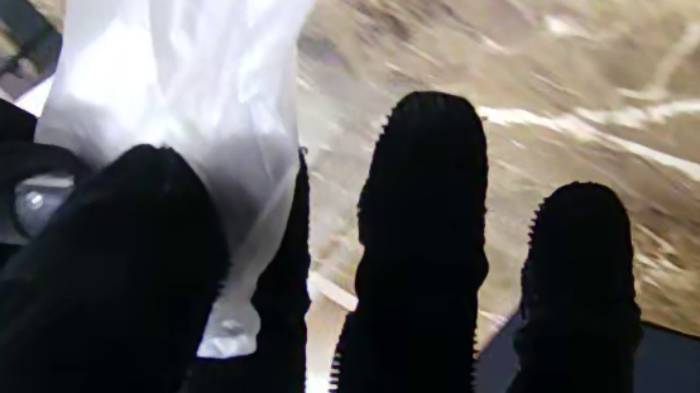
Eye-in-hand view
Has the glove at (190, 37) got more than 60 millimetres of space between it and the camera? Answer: yes
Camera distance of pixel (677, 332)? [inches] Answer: roughly 11 inches
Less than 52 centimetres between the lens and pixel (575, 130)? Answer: yes
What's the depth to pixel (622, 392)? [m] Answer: roughly 0.12 metres
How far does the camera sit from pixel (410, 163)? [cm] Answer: roughly 12 centimetres
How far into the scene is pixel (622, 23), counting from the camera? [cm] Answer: roughly 17 centimetres
